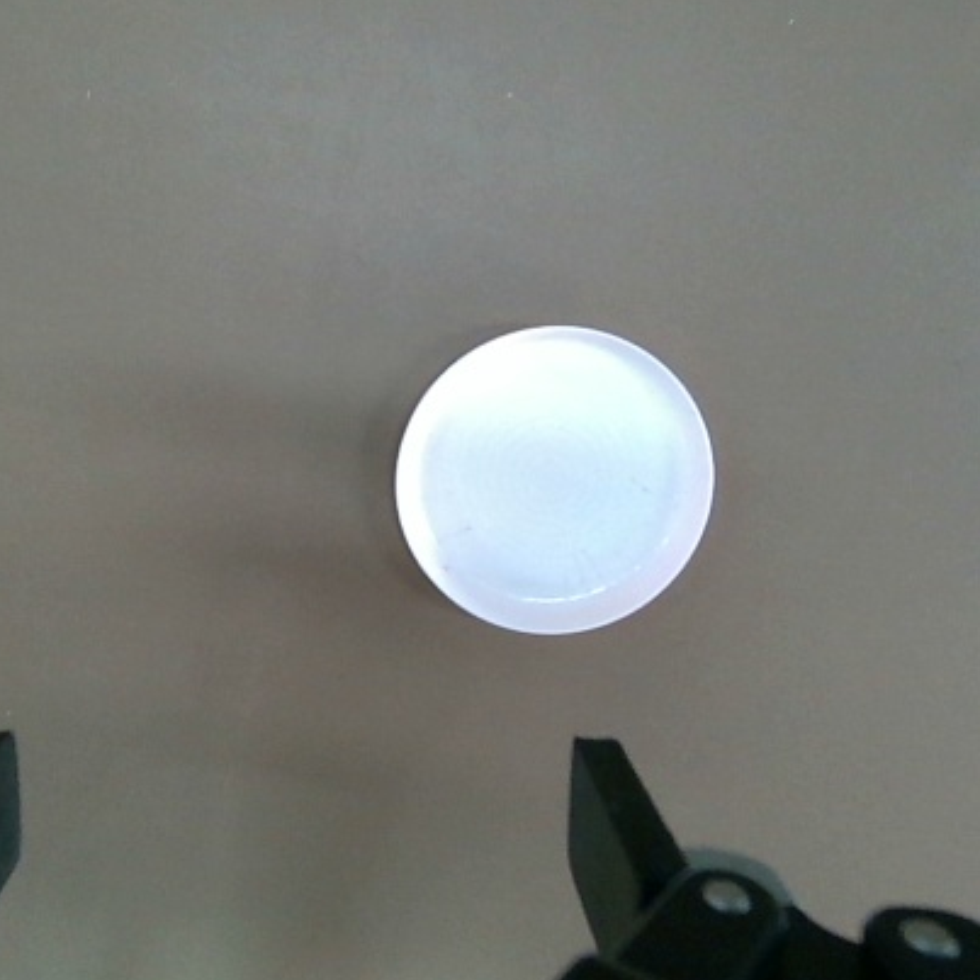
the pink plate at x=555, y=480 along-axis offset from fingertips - 398 mm.
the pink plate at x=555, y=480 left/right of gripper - Right.
